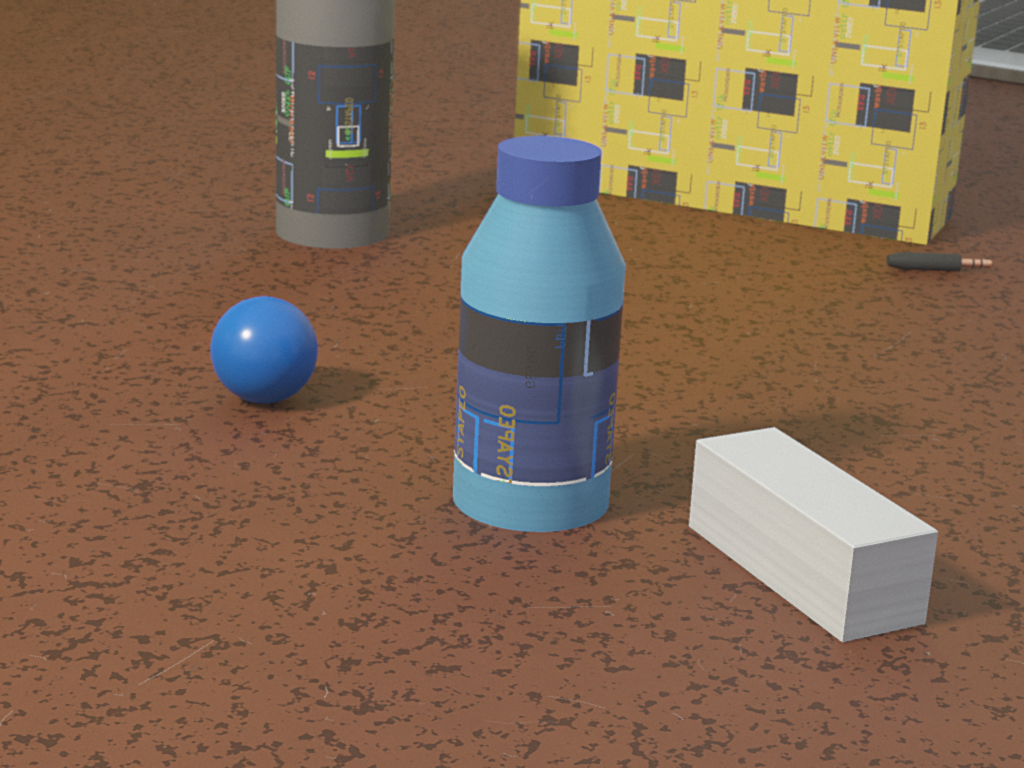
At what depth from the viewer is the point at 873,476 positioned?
2.066ft

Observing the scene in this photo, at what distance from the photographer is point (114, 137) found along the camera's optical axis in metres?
0.997

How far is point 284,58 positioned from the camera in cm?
81.6

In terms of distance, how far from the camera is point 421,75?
1.173m

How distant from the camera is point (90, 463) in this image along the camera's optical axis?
2.003ft

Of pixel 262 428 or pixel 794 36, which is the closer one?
pixel 262 428

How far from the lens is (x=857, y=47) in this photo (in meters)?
0.865

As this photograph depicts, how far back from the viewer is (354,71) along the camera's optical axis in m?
0.810

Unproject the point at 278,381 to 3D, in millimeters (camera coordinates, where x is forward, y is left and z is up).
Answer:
(648, 78, 1)

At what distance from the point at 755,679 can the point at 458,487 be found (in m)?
0.127

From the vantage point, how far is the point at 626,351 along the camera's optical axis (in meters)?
0.731

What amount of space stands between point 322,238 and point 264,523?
0.914 feet

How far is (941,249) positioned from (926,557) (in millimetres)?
377

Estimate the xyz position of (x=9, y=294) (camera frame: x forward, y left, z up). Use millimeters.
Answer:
(759, 196, 35)

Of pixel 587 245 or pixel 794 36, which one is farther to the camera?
pixel 794 36

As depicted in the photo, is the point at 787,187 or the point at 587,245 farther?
the point at 787,187

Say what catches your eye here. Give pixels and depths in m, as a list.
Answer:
- plug [933, 261]: 0.841 m
- bottle [539, 344]: 0.557 m

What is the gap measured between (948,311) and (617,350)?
264 millimetres
